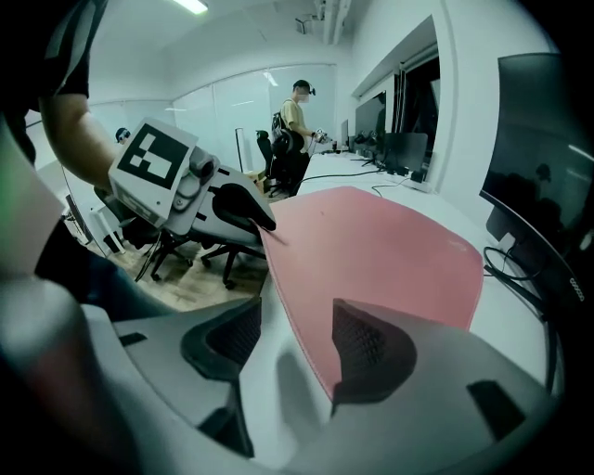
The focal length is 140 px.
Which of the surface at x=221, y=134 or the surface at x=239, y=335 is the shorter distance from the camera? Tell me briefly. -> The surface at x=239, y=335.
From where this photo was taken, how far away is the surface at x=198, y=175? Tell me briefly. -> Maybe 12.6 centimeters.
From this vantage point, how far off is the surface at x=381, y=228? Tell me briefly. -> The camera is 19.6 centimeters from the surface at x=381, y=228.
